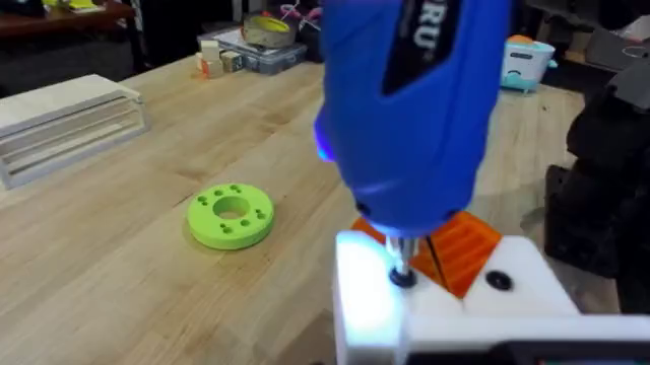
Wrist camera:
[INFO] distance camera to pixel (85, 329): 29.0 cm.
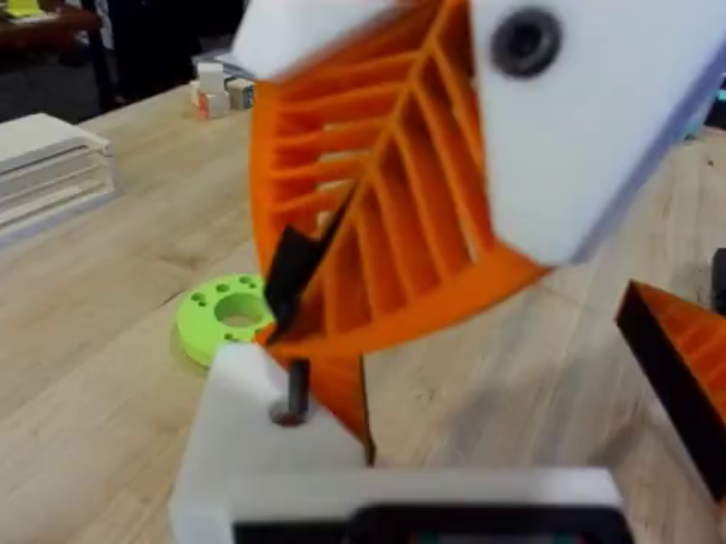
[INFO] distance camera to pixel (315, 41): 10.3 cm.
